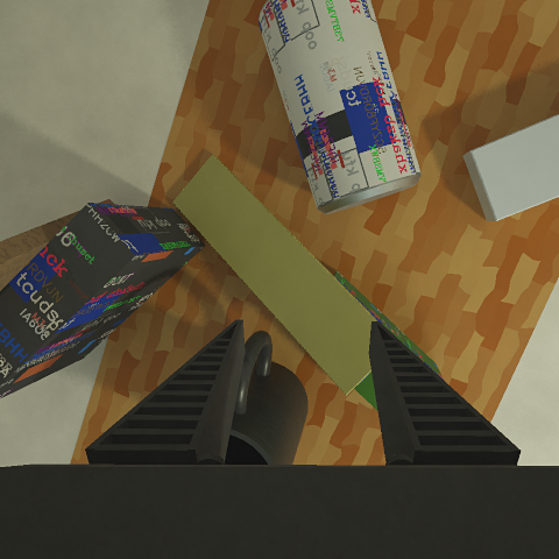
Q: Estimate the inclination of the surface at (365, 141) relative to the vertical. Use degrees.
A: 81 deg
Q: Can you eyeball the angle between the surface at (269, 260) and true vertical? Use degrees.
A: 73 deg
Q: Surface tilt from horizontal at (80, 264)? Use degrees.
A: 0 deg
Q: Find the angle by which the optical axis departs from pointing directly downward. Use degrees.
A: 13 deg
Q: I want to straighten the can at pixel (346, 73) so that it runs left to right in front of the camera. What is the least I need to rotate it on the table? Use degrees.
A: 72 deg
